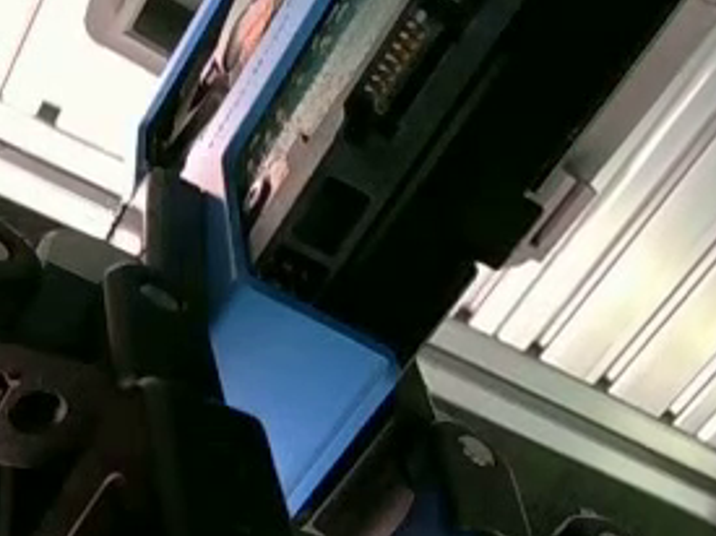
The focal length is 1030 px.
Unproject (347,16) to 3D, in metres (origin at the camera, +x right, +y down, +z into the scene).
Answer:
(-0.002, -0.034, 0.146)

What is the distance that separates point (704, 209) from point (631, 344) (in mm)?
68

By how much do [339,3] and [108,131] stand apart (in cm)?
27.0

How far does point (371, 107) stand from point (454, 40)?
0.012 m

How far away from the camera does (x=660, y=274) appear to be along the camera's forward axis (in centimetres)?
47.3

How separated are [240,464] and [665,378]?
0.438m

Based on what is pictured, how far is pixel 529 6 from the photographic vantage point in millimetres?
116

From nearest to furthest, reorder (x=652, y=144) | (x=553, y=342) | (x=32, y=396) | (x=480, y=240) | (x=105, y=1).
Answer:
(x=32, y=396), (x=480, y=240), (x=105, y=1), (x=652, y=144), (x=553, y=342)

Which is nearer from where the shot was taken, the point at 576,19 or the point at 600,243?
the point at 576,19

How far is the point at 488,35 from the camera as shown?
0.118 meters

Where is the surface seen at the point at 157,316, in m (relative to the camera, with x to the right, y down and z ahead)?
(-0.022, 0.005, 0.110)

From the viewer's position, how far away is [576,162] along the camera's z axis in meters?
0.434

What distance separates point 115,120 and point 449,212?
30.3 centimetres

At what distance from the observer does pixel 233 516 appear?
0.082m

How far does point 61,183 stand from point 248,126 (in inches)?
10.65

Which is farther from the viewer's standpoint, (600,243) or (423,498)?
(600,243)

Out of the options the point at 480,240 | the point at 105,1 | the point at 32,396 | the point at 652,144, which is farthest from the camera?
the point at 652,144

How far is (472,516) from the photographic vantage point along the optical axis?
112mm

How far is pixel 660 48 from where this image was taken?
0.423 metres

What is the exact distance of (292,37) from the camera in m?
0.158

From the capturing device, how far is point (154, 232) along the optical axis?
0.441ft

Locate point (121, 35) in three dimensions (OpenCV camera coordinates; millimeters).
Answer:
(-87, -86, 378)

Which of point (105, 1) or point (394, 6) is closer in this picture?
point (394, 6)
